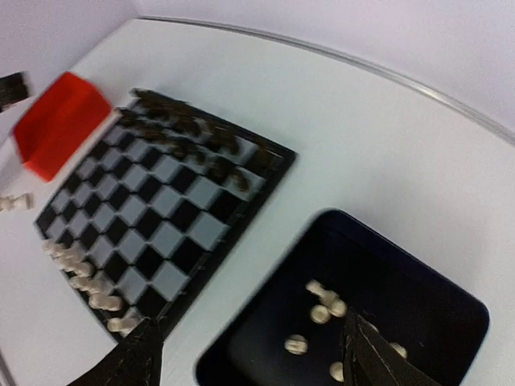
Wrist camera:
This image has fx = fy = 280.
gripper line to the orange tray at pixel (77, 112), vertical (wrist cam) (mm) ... up by 38
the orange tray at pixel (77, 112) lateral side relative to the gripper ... left
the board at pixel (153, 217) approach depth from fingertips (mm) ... 193
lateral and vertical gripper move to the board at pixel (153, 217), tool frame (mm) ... left by 107; down by 67
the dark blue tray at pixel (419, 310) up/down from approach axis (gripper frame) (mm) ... down by 104
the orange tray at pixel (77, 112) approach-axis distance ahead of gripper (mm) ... 337
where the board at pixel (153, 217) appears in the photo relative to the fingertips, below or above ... above
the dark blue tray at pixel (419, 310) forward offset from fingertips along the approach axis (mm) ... 79
